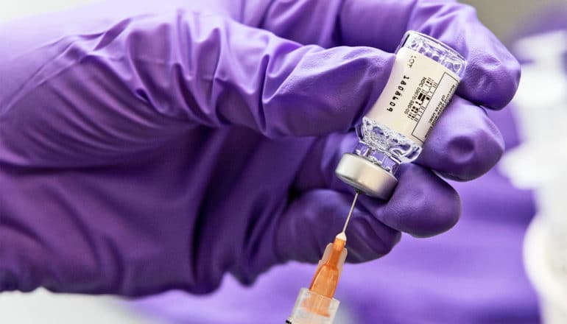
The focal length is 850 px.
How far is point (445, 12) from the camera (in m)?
0.209
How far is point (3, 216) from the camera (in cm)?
21.5
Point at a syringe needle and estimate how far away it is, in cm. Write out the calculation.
Pixel: (350, 211)
Edge pixels: (343, 233), (358, 191)
Size in the image = √((358 - 343)² + (233 - 191)²) = 45 px
Real size ≈ 1.0 cm
Distance from the camera = focal length · real size / size in the image = 850 · 1.0 / 45 = 18.9 cm
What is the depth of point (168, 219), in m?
0.232
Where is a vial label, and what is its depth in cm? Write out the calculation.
Pixel: (414, 95)
Edge pixels: (395, 130), (434, 60)
Size in the image = √((434 - 395)² + (130 - 60)²) = 80 px
Real size ≈ 1.7 cm
Distance from the camera = focal length · real size / size in the image = 850 · 1.7 / 80 = 18.1 cm
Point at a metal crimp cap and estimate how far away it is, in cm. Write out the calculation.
Pixel: (366, 176)
Edge pixels: (339, 162), (393, 191)
Size in the image = √((393 - 339)² + (191 - 162)²) = 61 px
Real size ≈ 1.4 cm
Distance from the camera = focal length · real size / size in the image = 850 · 1.4 / 61 = 19.5 cm
